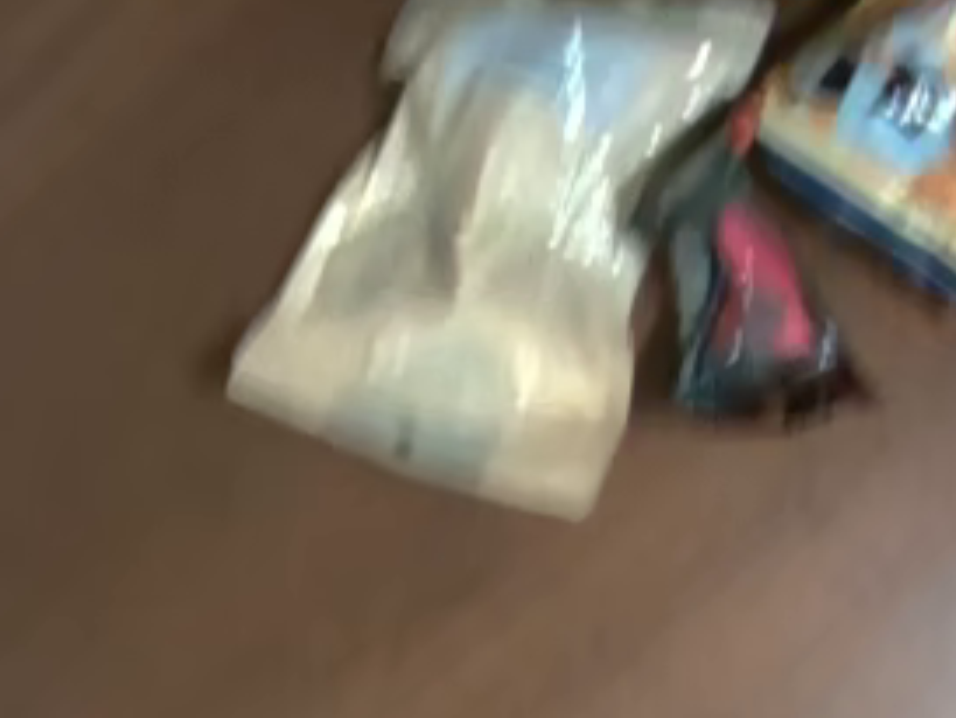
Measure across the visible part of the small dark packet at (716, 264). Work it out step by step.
Actual size ≈ 10.9 cm
Edges: (677, 170), (781, 419)
Size in pixels = √((781 − 677)² + (419 − 170)²) = 270 px
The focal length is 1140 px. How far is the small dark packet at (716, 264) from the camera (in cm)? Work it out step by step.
Depth = focal length × actual size ÷ size in pixels = 1140 × 10.9 ÷ 270 = 46.0 cm
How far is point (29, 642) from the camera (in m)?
0.507
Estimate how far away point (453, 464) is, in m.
0.481
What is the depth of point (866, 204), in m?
0.430
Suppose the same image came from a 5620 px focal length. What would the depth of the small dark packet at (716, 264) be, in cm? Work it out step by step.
Depth = focal length × actual size ÷ size in pixels = 5620 × 10.9 ÷ 270 = 226.9 cm
